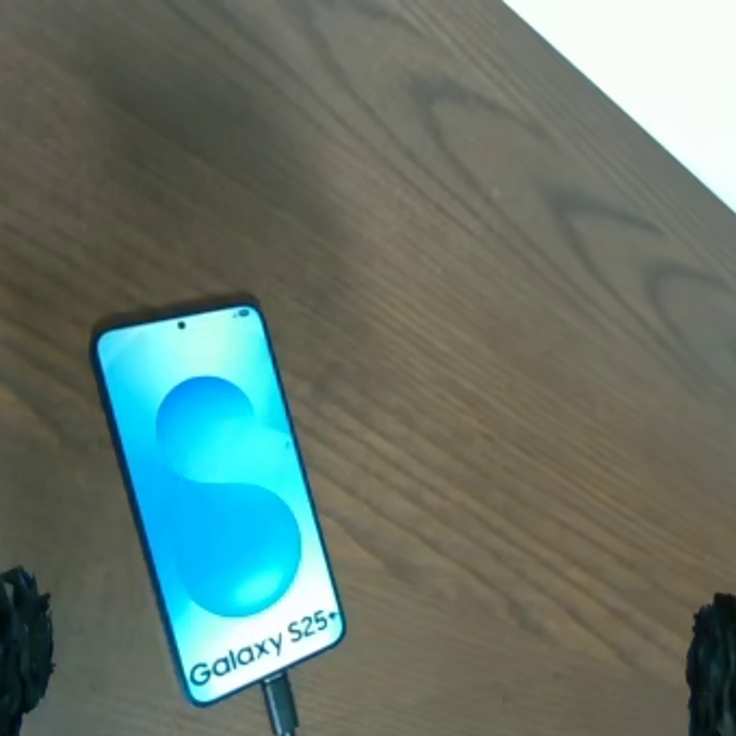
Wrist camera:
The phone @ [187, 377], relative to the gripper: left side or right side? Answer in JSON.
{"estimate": "left"}
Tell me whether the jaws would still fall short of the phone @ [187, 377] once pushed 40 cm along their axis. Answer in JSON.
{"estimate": false}
